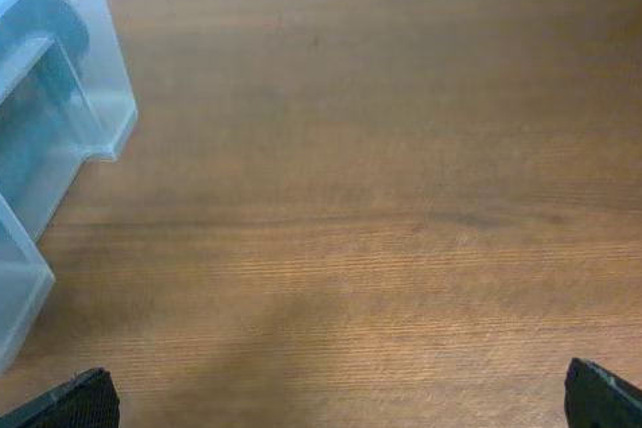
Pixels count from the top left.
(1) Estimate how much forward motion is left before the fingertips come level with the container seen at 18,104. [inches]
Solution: 7.5 inches
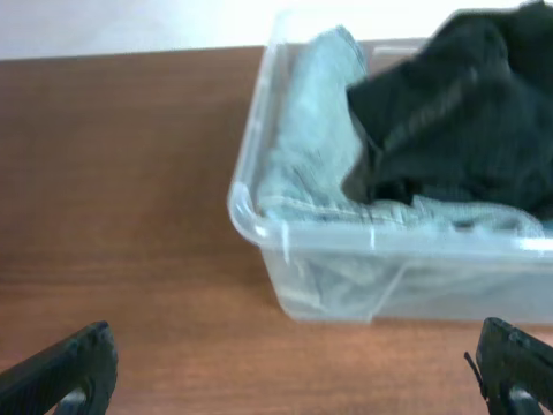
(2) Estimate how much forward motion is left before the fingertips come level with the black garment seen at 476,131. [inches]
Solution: 5.7 inches
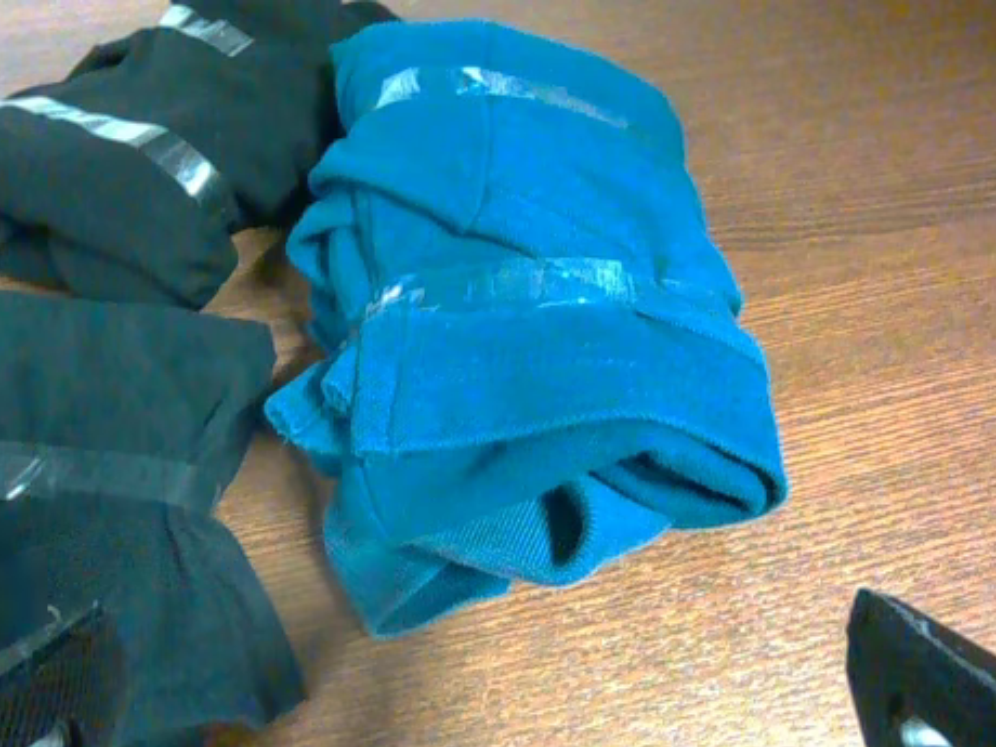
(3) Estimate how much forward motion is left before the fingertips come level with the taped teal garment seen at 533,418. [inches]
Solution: 2.9 inches
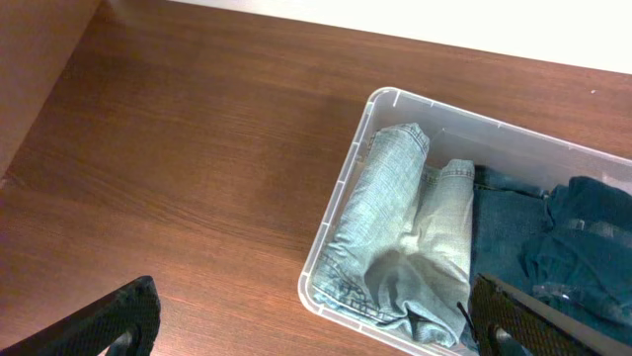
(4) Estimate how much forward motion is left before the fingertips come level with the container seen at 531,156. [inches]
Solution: 11.8 inches
